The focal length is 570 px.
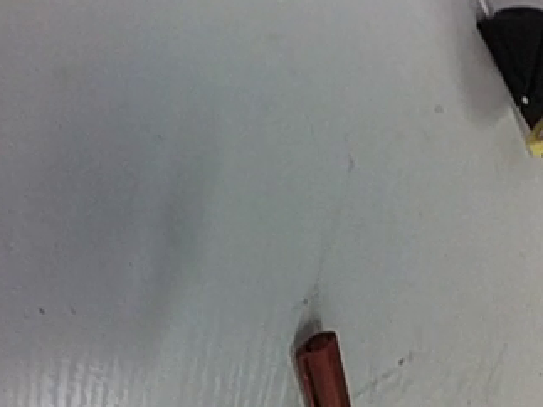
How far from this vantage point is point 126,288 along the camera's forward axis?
0.160m

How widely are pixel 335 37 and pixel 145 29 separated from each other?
68 millimetres

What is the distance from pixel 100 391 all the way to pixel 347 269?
0.093 metres

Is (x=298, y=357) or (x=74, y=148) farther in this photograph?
(x=298, y=357)

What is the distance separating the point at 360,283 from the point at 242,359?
2.02 inches

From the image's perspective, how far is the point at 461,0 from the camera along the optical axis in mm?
224

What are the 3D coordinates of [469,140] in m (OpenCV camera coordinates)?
(0.083, -0.026, 0.228)

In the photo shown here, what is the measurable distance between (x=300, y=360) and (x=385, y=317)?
4.2cm

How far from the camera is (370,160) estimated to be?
0.663ft

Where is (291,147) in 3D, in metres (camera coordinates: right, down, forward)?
(0.007, -0.018, 0.185)

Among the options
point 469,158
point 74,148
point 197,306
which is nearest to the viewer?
point 74,148

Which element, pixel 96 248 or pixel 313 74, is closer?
pixel 96 248

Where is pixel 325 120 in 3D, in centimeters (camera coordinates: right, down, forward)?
(1.8, -2.8, 19.1)

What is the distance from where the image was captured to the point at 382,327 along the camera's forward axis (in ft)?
0.685

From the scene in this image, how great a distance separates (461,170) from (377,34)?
0.067 meters

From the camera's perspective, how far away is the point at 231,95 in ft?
0.570

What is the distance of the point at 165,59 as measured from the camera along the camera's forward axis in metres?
0.163

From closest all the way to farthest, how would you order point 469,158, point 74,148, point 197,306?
point 74,148 → point 197,306 → point 469,158

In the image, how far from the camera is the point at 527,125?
0.240 m

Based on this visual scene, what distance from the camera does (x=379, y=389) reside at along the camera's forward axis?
210 mm

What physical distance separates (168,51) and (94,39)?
0.074ft

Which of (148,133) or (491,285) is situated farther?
(491,285)

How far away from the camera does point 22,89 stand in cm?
14.3
